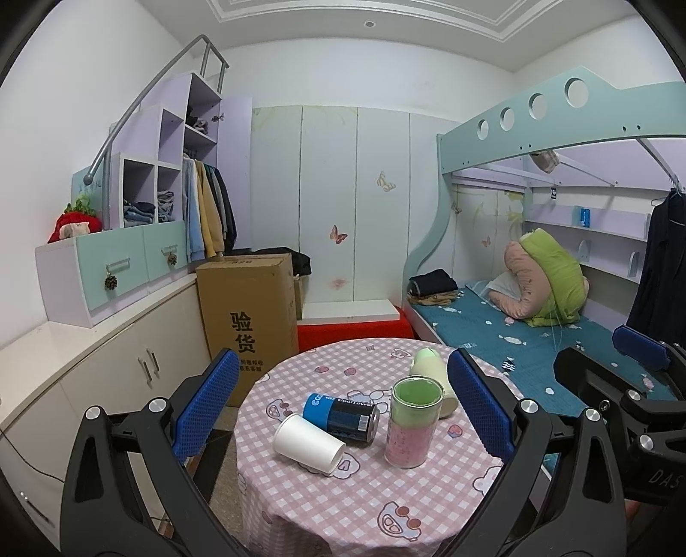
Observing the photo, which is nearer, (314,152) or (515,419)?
(515,419)

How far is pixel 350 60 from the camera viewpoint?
61.23 inches

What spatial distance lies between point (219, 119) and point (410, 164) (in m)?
1.443

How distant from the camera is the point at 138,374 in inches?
24.94

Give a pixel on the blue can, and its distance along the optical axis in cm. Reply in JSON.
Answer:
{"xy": [341, 418], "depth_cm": 35.3}

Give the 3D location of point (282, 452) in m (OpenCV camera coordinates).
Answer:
(-0.087, 0.250, 0.304)

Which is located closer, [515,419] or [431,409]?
[515,419]

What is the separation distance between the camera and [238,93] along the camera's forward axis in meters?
1.541

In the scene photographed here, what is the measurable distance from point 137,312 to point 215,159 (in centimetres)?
128.6

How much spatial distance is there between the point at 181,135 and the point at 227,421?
62.96 inches

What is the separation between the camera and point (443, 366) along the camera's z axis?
17.81 inches

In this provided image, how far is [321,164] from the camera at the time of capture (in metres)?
1.737

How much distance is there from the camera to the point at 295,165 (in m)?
1.722

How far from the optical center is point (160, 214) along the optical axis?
40.33 inches

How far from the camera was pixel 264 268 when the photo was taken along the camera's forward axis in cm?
113.3

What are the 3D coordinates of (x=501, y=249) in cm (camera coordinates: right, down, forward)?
(136.6, -22.7, 197.9)

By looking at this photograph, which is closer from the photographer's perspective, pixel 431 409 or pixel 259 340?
pixel 431 409

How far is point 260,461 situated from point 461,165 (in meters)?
1.760
